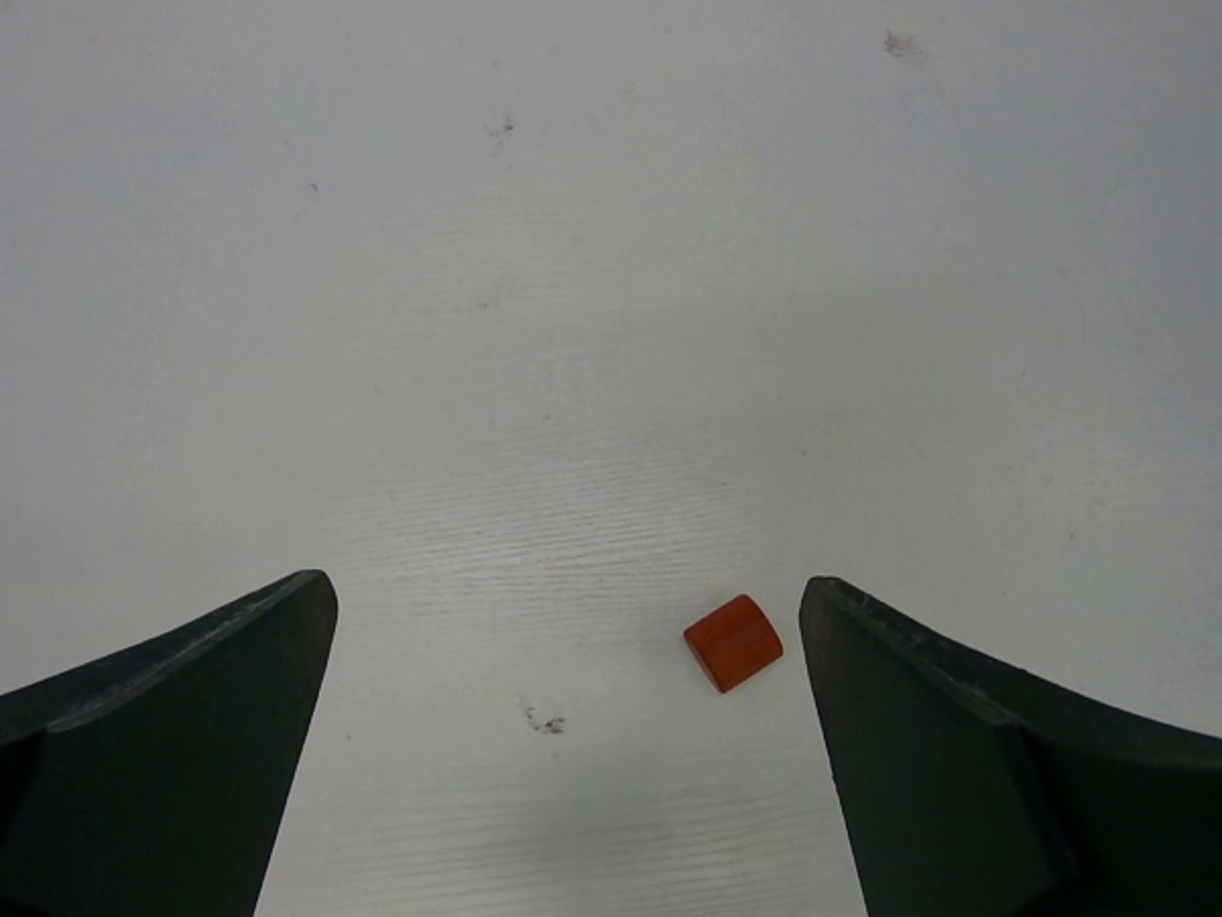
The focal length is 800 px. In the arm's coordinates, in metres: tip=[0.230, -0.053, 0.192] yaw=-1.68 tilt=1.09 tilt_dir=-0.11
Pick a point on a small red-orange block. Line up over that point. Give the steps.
Small red-orange block: pixel (732, 641)
Going straight down, the gripper lands at: (584, 633)
Offset right in the picture: about 0.058 m
Offset up in the picture: about -0.004 m
Picture right, in the arm's axes = (cos(yaw), sin(yaw)) = (cos(-1.68), sin(-1.68)) = (-0.109, -0.994)
Picture up, in the arm's axes = (-sin(yaw), cos(yaw)) = (0.994, -0.109)
Move = offset right * picture right + offset up * picture up = 0.058 * (-0.109, -0.994) + (-0.004) * (0.994, -0.109) = (-0.010, -0.057) m
Target = tip + move = (0.230, -0.053) + (-0.010, -0.057) = (0.220, -0.110) m
Distance to move = sqrt((-0.010)^2 + (-0.057)^2) = 0.058 m
Lined up before moving (within 0.02 m)? 0.058 >= 0.02, so no
